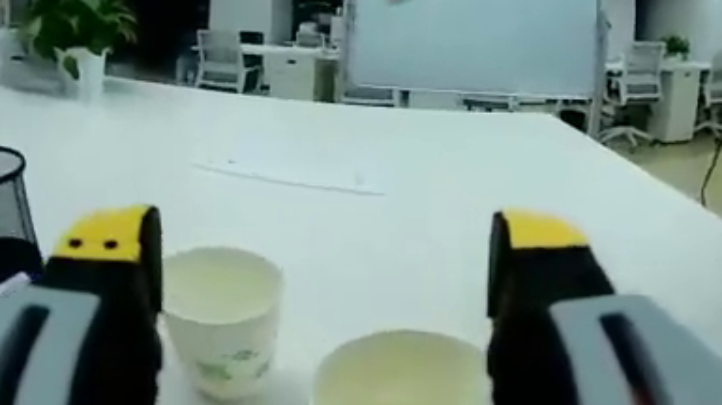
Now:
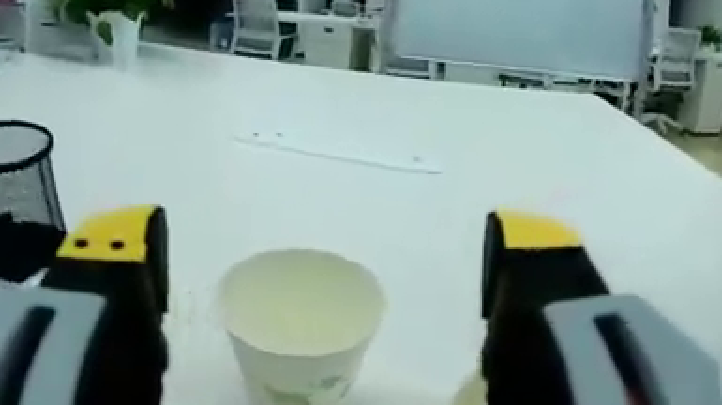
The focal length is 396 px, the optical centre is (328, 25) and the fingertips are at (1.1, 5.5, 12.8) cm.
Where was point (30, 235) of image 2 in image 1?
[7, 248]
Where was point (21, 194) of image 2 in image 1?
out of view
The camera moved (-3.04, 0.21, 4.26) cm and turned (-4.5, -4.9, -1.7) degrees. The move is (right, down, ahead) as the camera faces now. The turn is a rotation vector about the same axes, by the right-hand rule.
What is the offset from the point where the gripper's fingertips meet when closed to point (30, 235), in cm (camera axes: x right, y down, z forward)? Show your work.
Match in image 1: (7, 248)
Lens distortion: too large to triangulate
Estimated depth ≈ 17.9 cm
Right of the camera ≈ -19.8 cm
Down from the camera ≈ 14.0 cm
From the fingertips = (right, down, depth) - fingertips = (-19.8, 14.0, 17.9) - (1.1, 5.5, 12.8) = (-20.9, 8.5, 5.1) cm
Between the fingers? no
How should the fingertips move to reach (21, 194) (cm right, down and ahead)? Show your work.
Match in image 1: out of view, so can't triangulate
Estimated depth ≈ 17.5 cm
Right of the camera ≈ -19.2 cm
Down from the camera ≈ 10.6 cm
From the fingertips = (right, down, depth) - fingertips = (-19.2, 10.6, 17.5) - (1.1, 5.5, 12.8) = (-20.3, 5.1, 4.7) cm
Between the fingers? no
